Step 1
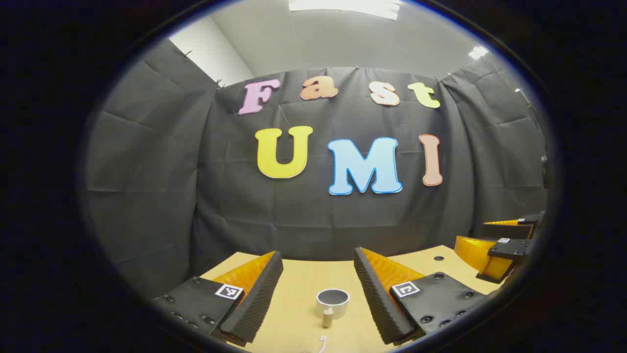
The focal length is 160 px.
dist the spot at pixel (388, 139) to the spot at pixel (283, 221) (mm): 637
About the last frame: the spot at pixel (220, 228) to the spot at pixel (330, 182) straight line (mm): 636
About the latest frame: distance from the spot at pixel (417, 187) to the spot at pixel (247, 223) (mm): 828
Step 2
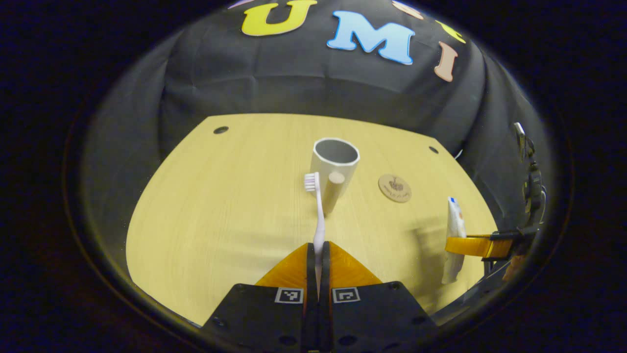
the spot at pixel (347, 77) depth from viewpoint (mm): 493
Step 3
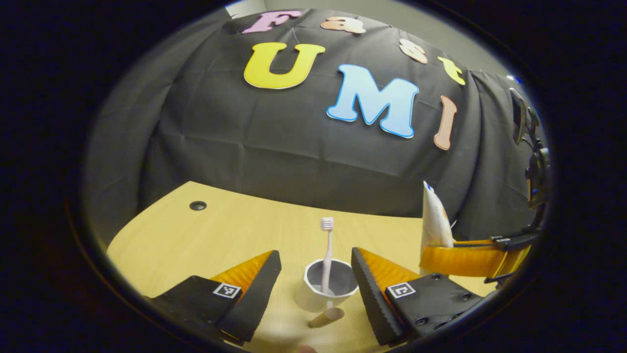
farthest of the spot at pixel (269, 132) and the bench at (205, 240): spot at pixel (269, 132)
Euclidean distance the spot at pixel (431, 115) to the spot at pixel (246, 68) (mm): 845
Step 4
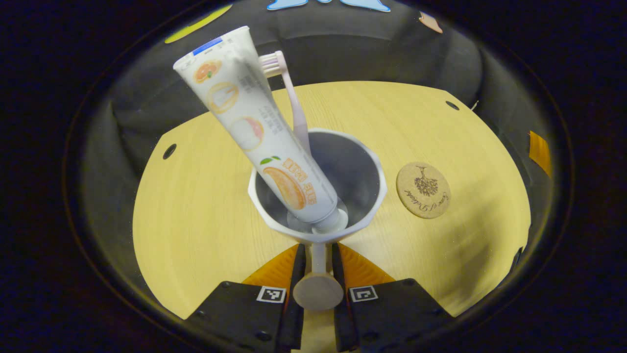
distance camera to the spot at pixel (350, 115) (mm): 282
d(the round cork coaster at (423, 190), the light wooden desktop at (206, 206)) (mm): 328
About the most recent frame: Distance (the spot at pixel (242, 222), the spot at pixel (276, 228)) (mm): 128
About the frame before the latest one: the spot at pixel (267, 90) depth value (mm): 479
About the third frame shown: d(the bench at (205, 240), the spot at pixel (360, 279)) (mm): 355
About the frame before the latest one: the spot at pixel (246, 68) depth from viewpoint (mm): 434
